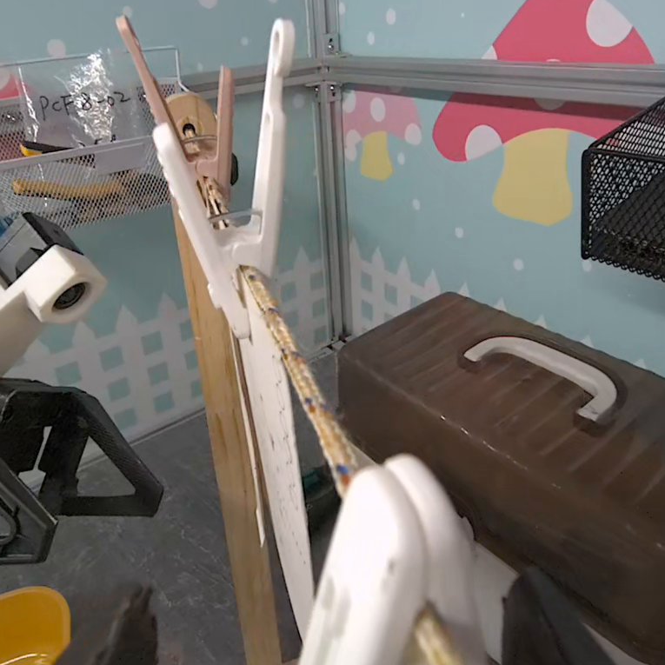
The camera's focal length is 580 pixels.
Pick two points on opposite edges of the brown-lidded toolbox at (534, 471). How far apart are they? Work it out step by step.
Physical span ≈ 18.5 cm
Opposite edges: (490, 550), (601, 353)
Span in pixels = √((601 - 490)² + (550 - 353)²) = 226 px
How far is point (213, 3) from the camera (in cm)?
76.7
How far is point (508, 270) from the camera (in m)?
0.727
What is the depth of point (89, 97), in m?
0.642
